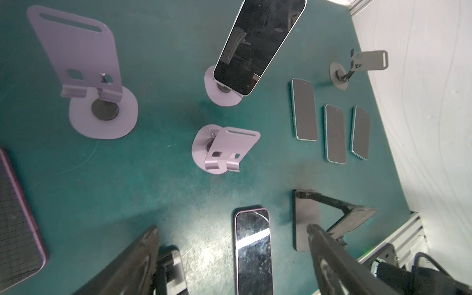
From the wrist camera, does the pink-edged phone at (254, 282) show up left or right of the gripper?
Right.
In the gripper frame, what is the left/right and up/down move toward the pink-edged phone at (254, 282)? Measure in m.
0.038 meters right and 0.249 meters down.
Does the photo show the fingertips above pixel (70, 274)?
Yes.
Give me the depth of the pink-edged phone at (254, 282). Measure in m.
0.291 meters.
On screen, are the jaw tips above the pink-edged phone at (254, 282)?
Yes.
